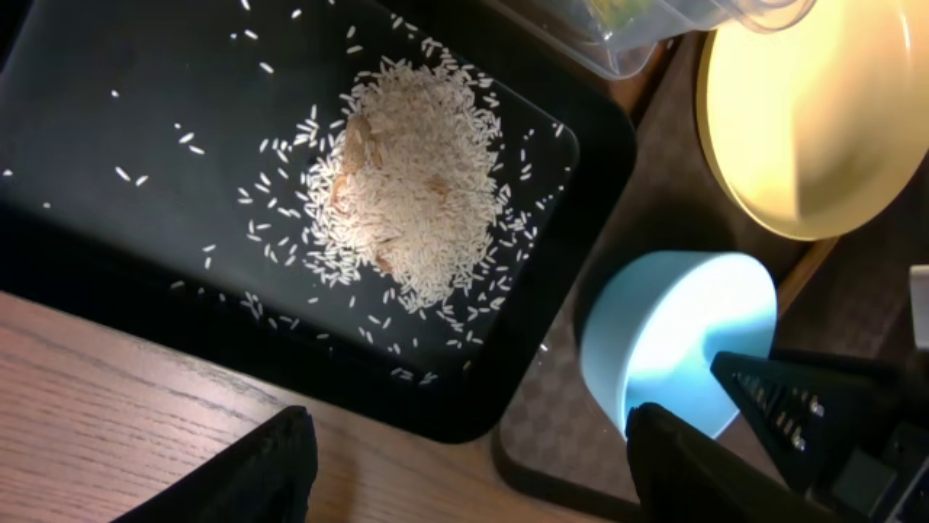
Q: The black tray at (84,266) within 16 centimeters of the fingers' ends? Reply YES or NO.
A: NO
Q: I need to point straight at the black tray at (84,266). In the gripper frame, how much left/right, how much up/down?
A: left 17.4 centimeters, then down 2.3 centimeters
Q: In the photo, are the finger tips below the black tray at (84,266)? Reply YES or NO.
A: YES
